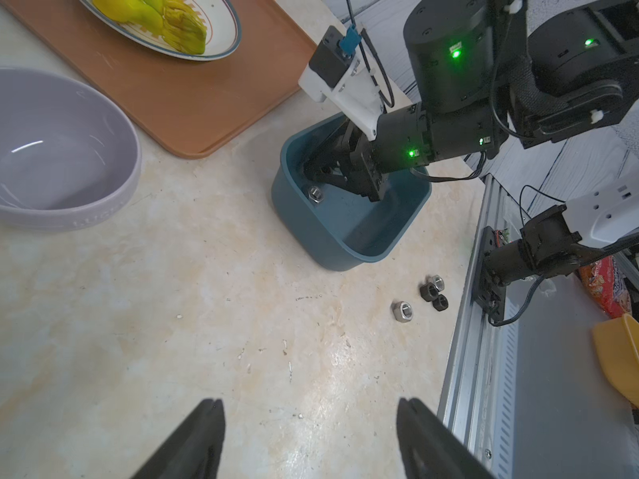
My fingers vs the silver nut located at (401, 308): how far apart, left to right?
A: 5 inches left
B: 5 inches right
B
From fingertips to the black nut located at (441, 301), what's the distance?
A: 42 inches
B: 71 inches
C: 25 inches
D: 15 inches
D
find the forward offset of the silver nut located at (401, 308) from the fingertips along the tool axis
A: 5 inches
B: 9 inches
B
